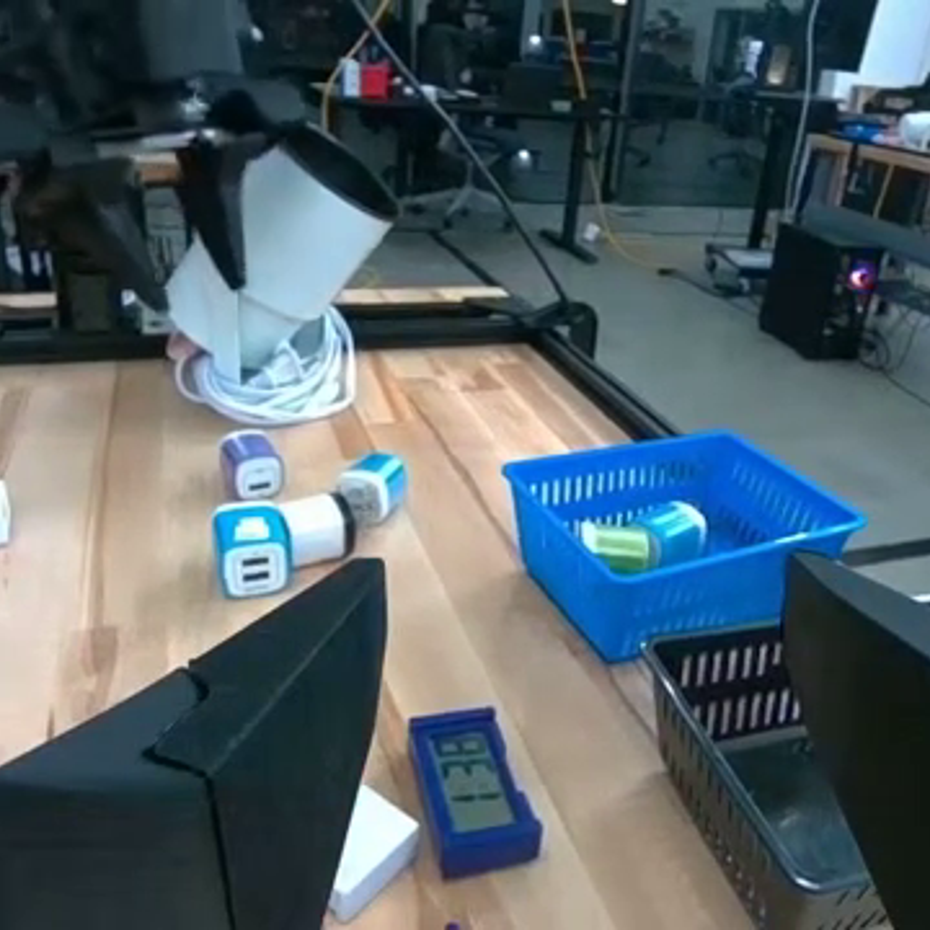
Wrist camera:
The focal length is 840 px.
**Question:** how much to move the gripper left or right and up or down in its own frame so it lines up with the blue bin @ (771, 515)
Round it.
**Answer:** right by 5 inches; down by 5 inches

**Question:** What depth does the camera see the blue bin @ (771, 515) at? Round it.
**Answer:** 18 inches

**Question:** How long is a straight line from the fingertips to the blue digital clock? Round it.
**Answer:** 8 inches

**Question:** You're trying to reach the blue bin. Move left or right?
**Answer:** right

